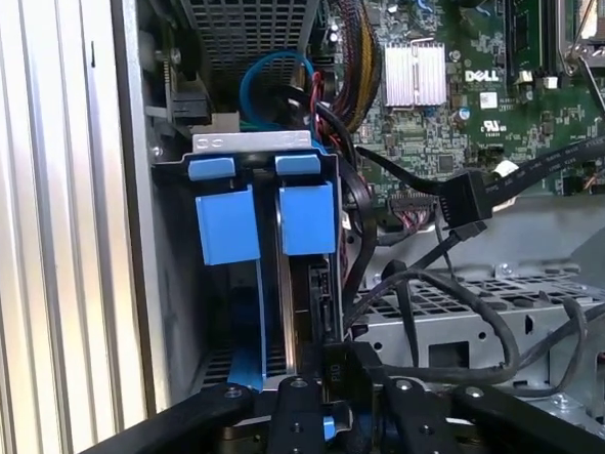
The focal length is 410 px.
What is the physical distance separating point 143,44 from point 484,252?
280mm

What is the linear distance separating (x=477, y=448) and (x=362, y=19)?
197 millimetres

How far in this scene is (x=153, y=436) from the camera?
0.293 ft

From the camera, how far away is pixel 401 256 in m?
0.308

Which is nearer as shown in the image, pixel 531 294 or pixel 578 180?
pixel 531 294

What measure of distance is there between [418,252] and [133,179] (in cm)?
22.8

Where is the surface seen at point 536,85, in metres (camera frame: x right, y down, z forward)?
(0.166, -0.100, 0.284)

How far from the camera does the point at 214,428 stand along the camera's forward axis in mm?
100

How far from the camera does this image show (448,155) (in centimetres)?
29.8

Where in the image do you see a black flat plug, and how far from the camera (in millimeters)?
(466,197), 114 millimeters

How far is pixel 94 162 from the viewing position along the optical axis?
0.292m

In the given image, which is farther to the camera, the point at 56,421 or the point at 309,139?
the point at 56,421

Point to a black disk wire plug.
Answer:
[347, 365]

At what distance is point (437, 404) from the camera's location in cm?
10.3

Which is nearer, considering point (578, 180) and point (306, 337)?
point (306, 337)

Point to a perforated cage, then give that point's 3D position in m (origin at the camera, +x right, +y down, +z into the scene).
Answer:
[468, 312], at (0.095, 0.049, 0.229)

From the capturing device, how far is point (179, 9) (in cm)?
15.5

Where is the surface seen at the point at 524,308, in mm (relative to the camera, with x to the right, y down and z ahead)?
(128, 47, 230)

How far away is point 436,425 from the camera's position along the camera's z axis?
90 millimetres

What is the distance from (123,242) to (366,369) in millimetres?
229
